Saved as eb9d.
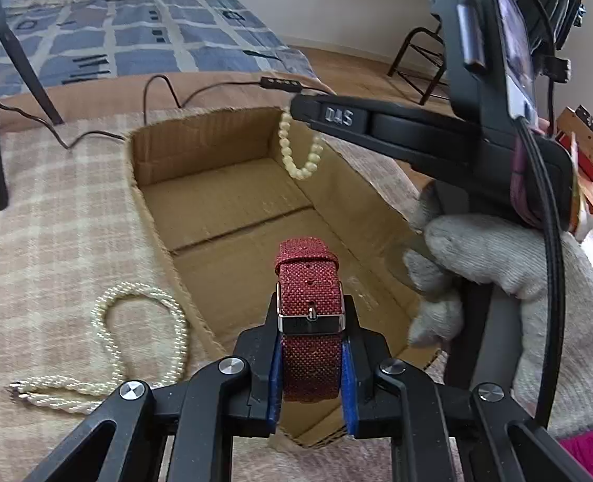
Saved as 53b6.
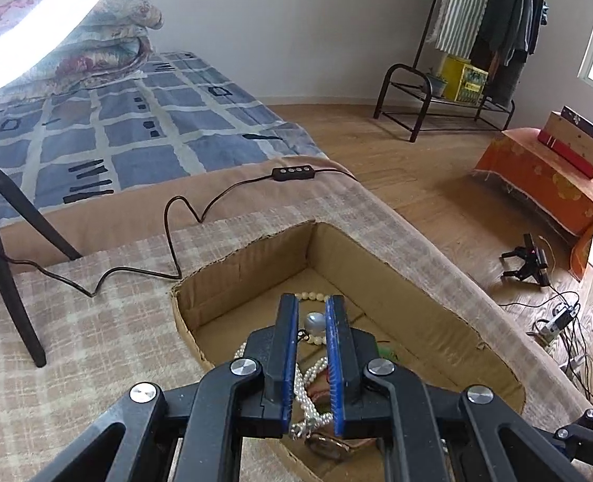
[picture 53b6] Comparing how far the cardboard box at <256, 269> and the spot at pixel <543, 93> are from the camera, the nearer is the cardboard box at <256, 269>.
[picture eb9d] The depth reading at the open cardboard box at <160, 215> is 26cm.
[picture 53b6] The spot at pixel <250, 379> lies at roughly 8cm from the camera.
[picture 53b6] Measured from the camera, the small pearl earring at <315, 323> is 28cm away.
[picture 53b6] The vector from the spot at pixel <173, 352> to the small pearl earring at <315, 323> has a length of 13cm.
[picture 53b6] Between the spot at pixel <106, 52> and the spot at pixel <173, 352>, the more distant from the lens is the spot at pixel <106, 52>.
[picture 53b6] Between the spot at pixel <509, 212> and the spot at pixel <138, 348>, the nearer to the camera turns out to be the spot at pixel <138, 348>.
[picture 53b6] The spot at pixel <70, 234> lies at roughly 31cm from the camera.
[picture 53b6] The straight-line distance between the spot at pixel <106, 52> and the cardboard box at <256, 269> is 83cm.
